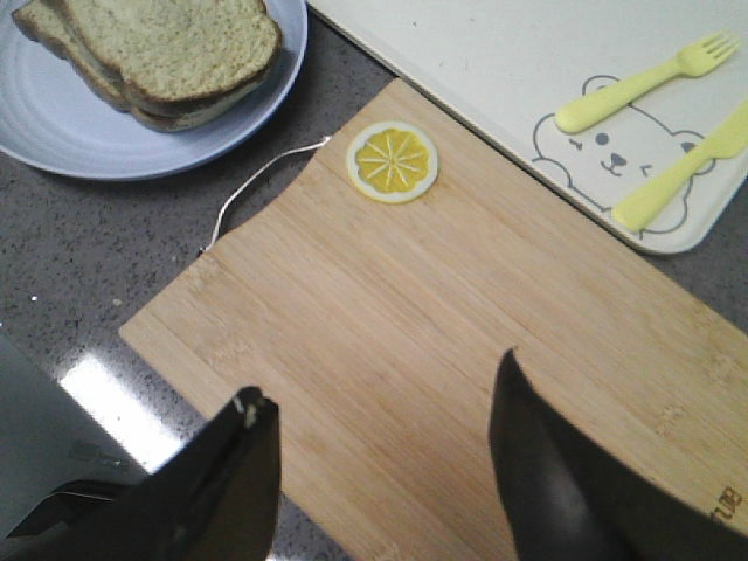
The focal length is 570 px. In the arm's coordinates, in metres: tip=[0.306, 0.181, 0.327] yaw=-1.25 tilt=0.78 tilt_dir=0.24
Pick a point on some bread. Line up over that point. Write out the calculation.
Bread: pixel (161, 59)
Where the gripper would land: (356, 484)
Offset right in the image ≈ -0.113 m
Offset up in the image ≈ 0.228 m
Image right, in the arm's axes = (cos(yaw), sin(yaw)) = (cos(-1.25), sin(-1.25)) = (0.315, -0.949)
Image up, in the arm's axes = (-sin(yaw), cos(yaw)) = (0.949, 0.315)
Move = offset right · image right + offset up · image up = -0.113 · (0.315, -0.949) + 0.228 · (0.949, 0.315) = (0.181, 0.179) m
New position = tip + move = (0.306, 0.181) + (0.181, 0.179) = (0.487, 0.360) m
Distance to move = √(0.181² + 0.179²) = 0.255 m
Lined up before the move (within 0.02 m)? 0.255 ≥ 0.02, so no
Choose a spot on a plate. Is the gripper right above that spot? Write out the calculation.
Plate: pixel (59, 127)
Where the gripper would land: (356, 484)
Offset right in the image ≈ -0.189 m
Offset up in the image ≈ 0.217 m
Image right, in the arm's axes = (cos(yaw), sin(yaw)) = (cos(-1.25), sin(-1.25)) = (0.315, -0.949)
Image up, in the arm's axes = (-sin(yaw), cos(yaw)) = (0.949, 0.315)
Move = offset right · image right + offset up · image up = -0.189 · (0.315, -0.949) + 0.217 · (0.949, 0.315) = (0.146, 0.248) m
New position = tip + move = (0.306, 0.181) + (0.146, 0.248) = (0.452, 0.429) m
Distance to move = √(0.146² + 0.248²) = 0.288 m
Lined up (within 0.02 m)? 0.288 ≥ 0.02, so no
